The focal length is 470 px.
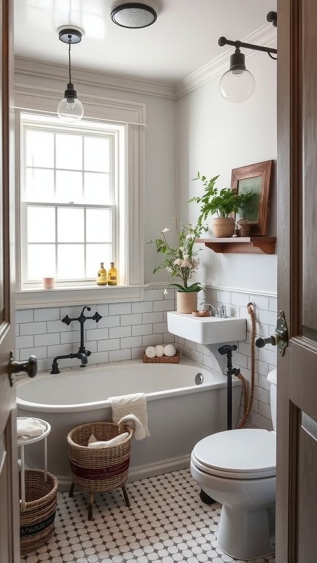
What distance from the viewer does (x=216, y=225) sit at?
3.19m

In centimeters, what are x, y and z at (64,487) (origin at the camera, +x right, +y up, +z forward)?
(-58, -127, 288)

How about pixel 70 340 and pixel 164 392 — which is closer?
pixel 164 392

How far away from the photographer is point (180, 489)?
2.89 m

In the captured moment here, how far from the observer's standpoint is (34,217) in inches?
143

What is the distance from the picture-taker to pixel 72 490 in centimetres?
281

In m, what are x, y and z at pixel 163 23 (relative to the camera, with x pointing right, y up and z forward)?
(0.03, 1.56, 2.81)

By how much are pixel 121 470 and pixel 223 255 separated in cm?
164

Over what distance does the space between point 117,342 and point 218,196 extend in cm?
143

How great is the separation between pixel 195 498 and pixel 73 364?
54.5 inches

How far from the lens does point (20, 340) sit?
11.2ft

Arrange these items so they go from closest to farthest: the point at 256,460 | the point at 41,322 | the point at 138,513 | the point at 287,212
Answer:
the point at 287,212, the point at 256,460, the point at 138,513, the point at 41,322

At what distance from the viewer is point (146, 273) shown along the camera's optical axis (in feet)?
12.9

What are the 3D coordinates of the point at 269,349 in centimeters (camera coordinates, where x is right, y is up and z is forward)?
(70, -43, 293)

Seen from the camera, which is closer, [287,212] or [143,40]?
[287,212]

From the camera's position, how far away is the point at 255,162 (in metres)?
3.04

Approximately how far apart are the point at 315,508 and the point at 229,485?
1081 millimetres

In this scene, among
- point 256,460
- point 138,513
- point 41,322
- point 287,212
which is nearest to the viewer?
point 287,212

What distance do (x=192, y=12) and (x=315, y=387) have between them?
2.41 m

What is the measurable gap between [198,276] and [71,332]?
43.5 inches

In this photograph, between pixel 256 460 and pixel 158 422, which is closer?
pixel 256 460

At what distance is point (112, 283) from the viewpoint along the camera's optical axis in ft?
12.4

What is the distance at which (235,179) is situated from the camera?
3.21m
